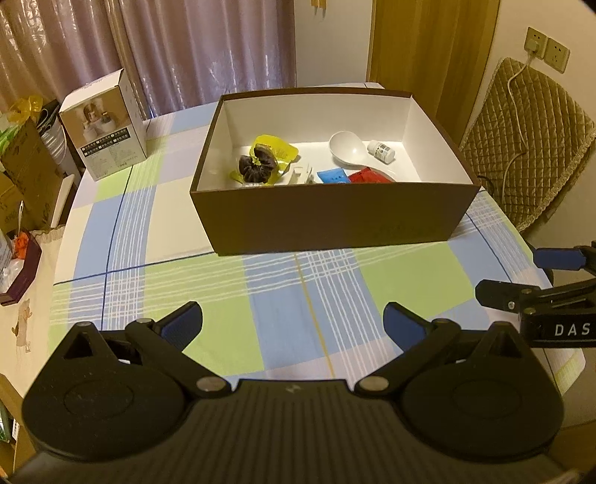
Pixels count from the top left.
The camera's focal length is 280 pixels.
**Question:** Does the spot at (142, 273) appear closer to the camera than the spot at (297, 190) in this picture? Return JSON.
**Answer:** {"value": false}

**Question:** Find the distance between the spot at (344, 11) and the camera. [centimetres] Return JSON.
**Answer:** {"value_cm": 64.1}

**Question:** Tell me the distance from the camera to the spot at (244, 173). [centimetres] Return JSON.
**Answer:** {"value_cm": 41.8}

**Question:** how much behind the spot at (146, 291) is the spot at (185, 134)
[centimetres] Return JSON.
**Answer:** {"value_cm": 21.3}

